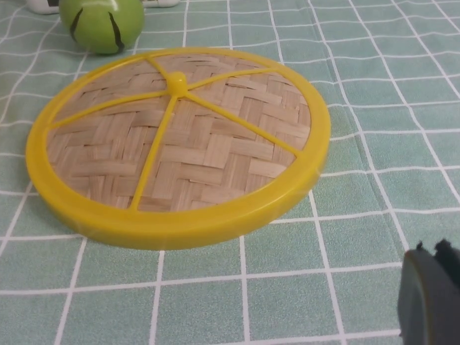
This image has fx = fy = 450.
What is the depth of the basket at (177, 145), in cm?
31.4
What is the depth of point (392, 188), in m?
0.307
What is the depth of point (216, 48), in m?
0.422
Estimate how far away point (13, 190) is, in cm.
31.5
